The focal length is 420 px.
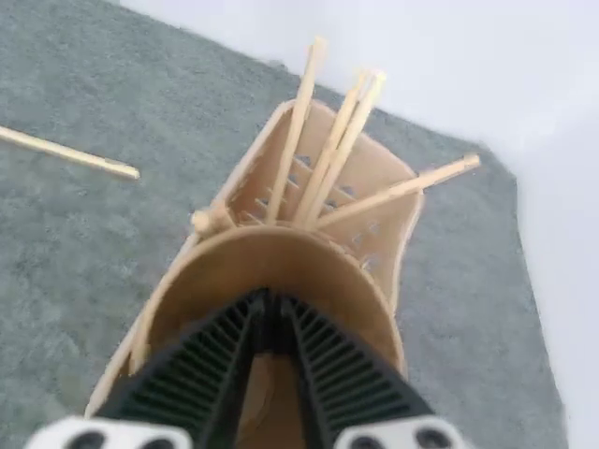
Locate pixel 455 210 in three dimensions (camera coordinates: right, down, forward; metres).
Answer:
(0.171, -0.012, 0.457)

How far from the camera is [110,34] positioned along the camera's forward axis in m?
0.37

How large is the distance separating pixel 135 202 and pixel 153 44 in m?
0.16

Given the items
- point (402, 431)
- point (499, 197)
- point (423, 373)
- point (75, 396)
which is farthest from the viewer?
point (499, 197)

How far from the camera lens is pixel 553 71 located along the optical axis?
0.43 meters

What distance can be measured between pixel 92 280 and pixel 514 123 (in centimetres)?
46.8

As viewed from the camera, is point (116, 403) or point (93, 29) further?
point (93, 29)

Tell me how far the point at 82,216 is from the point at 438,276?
1.021 ft

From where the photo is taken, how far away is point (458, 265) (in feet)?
1.40

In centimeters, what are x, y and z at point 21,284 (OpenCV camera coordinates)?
(-16.8, 3.9, 26.1)

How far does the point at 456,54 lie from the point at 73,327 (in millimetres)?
397

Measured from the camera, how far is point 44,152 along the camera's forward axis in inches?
12.00

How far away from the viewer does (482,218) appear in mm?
472

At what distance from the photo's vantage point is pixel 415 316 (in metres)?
0.38

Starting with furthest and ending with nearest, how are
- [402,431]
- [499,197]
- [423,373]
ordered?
1. [499,197]
2. [423,373]
3. [402,431]

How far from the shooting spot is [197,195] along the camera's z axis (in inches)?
13.48

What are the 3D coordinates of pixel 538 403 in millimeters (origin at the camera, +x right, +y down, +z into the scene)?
(230, 173, 402)

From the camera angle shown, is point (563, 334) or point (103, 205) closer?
point (103, 205)

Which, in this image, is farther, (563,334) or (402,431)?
(563,334)

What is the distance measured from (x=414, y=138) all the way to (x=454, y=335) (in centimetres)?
21.6

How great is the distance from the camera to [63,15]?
0.36 meters

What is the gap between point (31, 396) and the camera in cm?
23.5

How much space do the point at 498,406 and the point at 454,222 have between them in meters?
0.18
